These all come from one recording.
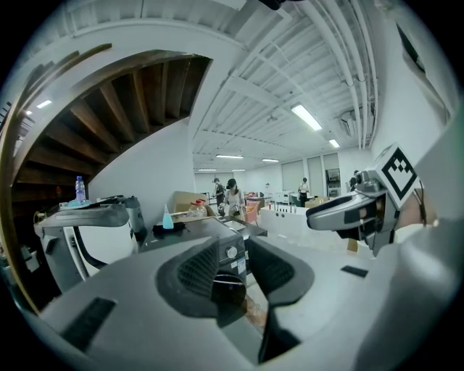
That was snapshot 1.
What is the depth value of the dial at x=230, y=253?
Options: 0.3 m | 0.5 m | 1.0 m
0.5 m
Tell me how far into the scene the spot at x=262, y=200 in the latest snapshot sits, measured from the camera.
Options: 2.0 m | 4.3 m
4.3 m
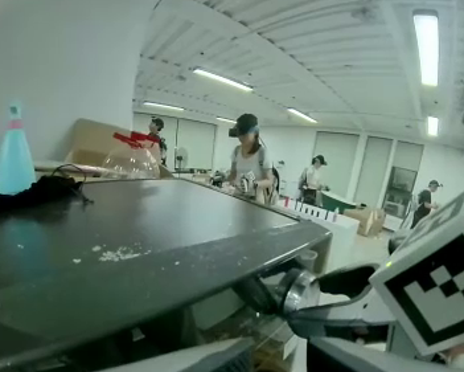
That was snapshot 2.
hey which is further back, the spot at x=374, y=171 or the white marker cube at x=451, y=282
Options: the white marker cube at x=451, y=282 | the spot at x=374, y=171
the spot at x=374, y=171
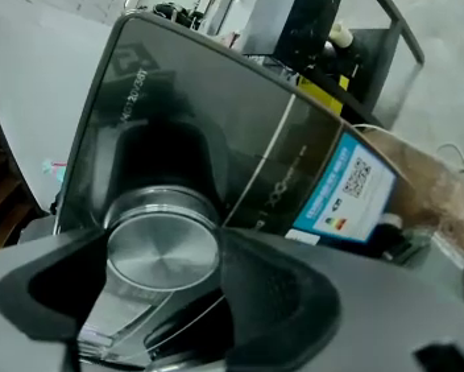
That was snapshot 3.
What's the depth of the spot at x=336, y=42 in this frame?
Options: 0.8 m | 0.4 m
0.8 m
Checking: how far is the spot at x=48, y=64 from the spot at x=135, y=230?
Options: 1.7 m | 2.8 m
1.7 m
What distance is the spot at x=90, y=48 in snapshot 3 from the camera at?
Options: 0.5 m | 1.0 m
1.0 m
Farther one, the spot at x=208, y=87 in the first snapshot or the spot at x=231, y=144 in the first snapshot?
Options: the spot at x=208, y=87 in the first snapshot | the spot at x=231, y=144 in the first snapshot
the spot at x=231, y=144 in the first snapshot
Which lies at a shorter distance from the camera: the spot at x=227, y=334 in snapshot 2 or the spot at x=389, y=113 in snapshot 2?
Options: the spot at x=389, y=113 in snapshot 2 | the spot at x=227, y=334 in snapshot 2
the spot at x=227, y=334 in snapshot 2
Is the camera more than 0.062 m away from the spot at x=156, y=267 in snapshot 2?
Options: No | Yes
Yes
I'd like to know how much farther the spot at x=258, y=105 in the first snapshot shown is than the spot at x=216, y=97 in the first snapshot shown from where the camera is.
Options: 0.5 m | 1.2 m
0.5 m
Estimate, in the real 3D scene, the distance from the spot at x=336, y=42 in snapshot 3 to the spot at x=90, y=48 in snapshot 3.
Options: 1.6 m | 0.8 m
1.6 m
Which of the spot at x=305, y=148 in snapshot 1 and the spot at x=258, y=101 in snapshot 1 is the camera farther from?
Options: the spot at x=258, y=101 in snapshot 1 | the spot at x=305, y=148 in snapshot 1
the spot at x=305, y=148 in snapshot 1
